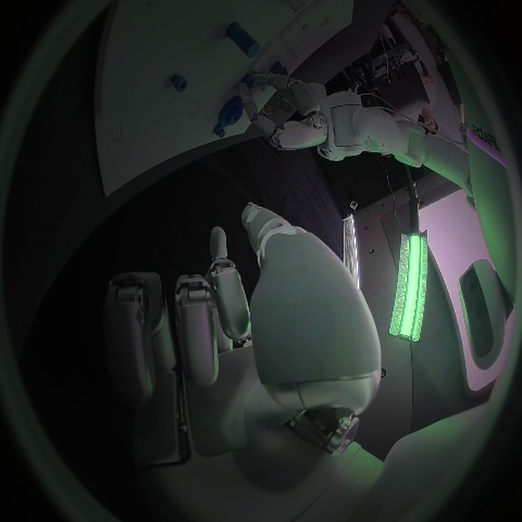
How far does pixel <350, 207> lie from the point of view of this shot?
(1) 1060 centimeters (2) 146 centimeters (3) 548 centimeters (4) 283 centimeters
(4)
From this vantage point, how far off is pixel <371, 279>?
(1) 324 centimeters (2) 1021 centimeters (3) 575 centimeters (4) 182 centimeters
(4)
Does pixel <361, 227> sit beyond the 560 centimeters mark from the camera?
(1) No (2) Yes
(1)
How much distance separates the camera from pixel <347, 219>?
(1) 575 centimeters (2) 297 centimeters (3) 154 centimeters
(2)
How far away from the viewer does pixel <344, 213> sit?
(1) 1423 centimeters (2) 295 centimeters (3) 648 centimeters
(2)
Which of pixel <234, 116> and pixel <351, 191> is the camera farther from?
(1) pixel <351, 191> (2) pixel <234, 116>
(1)
